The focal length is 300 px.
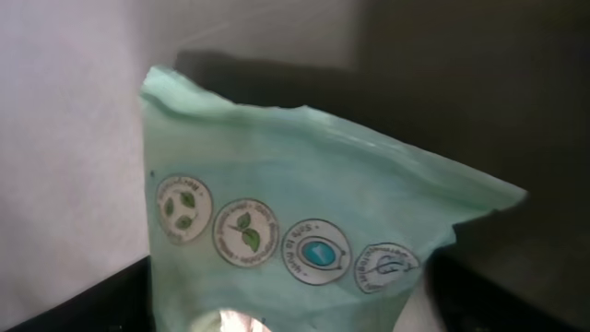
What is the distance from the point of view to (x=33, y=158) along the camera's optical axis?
9.6cm

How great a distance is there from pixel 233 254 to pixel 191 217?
13mm

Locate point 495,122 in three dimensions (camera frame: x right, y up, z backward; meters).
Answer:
(0.053, 0.012, -0.080)

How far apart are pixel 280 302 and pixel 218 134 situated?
41 millimetres

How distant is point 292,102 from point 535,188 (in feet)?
0.237

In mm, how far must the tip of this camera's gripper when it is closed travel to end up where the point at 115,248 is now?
64

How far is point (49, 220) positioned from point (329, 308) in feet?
0.333

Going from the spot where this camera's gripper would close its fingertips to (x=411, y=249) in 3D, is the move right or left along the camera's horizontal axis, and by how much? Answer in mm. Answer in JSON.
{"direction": "right", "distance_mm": 27}

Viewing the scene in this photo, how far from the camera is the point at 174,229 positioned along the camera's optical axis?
7.0cm

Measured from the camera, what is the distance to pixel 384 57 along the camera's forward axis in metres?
0.078

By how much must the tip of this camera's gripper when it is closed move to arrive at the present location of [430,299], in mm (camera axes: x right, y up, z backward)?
(44, -9, 0)

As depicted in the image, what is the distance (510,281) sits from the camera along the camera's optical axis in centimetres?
9.3

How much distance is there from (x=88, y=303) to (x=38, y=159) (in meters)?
0.061

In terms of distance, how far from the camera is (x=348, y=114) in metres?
0.083

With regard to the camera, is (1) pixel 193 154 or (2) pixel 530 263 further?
(2) pixel 530 263

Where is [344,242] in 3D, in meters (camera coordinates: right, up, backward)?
(0.011, -0.017, -0.066)

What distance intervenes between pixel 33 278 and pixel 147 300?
64 mm

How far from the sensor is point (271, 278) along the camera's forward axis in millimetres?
68

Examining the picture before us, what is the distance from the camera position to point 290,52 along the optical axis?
80 mm

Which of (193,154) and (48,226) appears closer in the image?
(193,154)

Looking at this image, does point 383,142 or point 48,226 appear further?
point 48,226

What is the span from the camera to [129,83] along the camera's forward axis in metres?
0.086

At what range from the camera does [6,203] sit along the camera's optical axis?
10.3 centimetres

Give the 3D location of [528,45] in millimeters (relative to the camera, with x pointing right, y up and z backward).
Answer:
(57, 30, -73)
